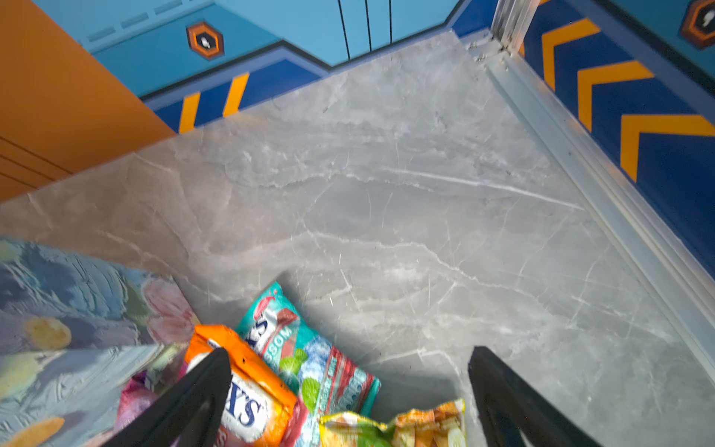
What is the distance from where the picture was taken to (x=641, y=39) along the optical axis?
272mm

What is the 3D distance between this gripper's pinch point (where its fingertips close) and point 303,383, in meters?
0.168

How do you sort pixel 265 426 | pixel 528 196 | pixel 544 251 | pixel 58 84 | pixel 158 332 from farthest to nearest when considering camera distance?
pixel 58 84, pixel 528 196, pixel 544 251, pixel 158 332, pixel 265 426

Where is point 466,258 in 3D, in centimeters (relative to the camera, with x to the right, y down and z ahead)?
(13.0, 4.1, 27.9)

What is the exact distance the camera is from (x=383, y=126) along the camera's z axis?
36.8cm

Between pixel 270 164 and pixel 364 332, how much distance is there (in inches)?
10.14

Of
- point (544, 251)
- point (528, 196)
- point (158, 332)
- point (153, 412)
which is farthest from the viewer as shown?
point (528, 196)

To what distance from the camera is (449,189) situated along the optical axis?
313mm

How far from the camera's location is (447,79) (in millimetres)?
378

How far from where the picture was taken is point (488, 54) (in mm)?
403

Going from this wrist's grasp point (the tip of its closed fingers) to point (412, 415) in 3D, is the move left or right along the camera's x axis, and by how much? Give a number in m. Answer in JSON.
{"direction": "right", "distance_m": 0.053}

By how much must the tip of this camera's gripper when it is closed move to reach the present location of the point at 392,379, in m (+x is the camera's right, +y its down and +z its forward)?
(0.042, 0.099, 0.155)

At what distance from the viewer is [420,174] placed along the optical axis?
32.8cm

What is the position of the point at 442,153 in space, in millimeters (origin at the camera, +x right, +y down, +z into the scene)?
(123, -80, 333)

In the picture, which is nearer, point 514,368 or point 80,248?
point 514,368

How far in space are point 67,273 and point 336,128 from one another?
12.77 inches

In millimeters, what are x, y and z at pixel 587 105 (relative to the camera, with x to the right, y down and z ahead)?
(334, -147, 351)

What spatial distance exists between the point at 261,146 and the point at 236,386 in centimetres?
30.3

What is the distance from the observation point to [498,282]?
26.4cm

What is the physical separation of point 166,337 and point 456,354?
28.6cm

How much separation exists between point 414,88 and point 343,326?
0.333 m

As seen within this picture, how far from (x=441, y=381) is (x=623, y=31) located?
1.361ft

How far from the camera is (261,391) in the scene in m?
0.227

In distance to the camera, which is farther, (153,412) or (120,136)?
(120,136)

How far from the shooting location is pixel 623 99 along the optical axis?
30.6 centimetres

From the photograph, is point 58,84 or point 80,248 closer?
point 58,84

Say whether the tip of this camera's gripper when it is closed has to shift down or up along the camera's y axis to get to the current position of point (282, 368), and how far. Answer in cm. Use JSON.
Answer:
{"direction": "down", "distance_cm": 8.3}
